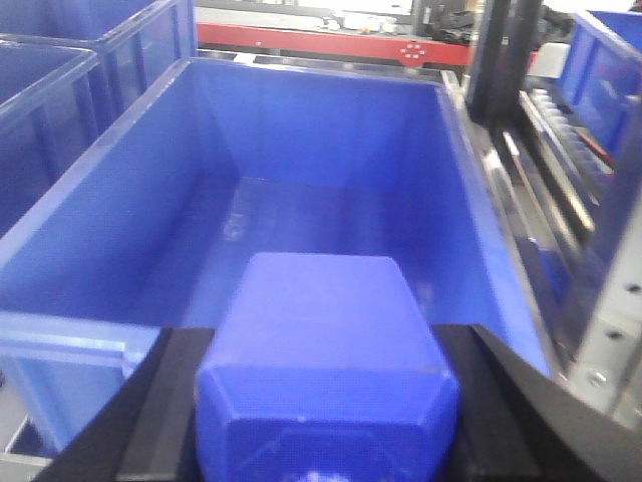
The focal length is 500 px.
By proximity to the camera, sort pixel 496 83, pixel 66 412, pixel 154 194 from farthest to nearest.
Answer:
pixel 496 83 > pixel 154 194 > pixel 66 412

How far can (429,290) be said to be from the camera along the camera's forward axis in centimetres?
52.8

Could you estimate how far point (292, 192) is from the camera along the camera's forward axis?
71.3 centimetres

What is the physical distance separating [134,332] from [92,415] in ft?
0.328

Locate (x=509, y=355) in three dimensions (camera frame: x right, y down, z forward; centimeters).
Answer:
(3.4, 2.4, 9.1)

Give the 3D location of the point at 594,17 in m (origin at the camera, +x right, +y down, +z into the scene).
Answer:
(0.527, -0.397, 0.963)

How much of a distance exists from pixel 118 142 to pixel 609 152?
81.1cm

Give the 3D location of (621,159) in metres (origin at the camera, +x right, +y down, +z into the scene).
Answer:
(0.236, -0.051, 0.392)

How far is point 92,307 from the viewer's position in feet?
1.437

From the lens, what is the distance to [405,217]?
67.8 centimetres

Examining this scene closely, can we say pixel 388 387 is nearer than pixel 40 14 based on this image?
Yes

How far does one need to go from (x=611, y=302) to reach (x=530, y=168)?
1.537ft

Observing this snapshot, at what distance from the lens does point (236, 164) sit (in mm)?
721

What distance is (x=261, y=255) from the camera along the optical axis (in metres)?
0.113

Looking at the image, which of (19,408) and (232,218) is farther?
(232,218)

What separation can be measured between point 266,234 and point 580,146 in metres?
0.618

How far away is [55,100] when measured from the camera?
580 mm

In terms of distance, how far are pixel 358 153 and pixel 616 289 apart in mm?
376

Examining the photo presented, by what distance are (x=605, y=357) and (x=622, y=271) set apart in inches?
3.78

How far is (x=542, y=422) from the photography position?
7.2 centimetres

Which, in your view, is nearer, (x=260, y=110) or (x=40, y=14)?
(x=260, y=110)

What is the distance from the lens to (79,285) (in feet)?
1.365

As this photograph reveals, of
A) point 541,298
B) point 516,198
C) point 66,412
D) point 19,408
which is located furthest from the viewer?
point 516,198
